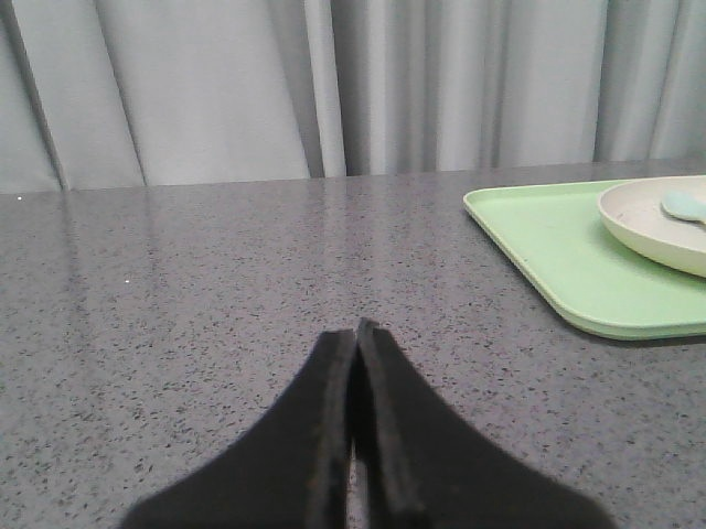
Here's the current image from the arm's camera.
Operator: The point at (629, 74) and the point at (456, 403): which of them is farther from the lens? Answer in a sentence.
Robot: That's the point at (629, 74).
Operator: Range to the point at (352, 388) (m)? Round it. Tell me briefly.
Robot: Estimated at 0.10 metres.
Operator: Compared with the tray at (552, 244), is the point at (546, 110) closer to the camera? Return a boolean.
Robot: False
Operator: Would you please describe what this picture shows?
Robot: A dark, pointed gripper is at the bottom of the view over a speckled grey surface, with a green tray holding a cream dish and a pale blue item on the right, and a pale, curtain-like backdrop behind.
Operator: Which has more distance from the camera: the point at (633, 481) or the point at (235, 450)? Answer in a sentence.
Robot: It would be the point at (633, 481).
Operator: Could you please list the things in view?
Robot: Green tray, cream dish, pale blue item, speckled surface, pale curtain-like backdrop, dark gripper
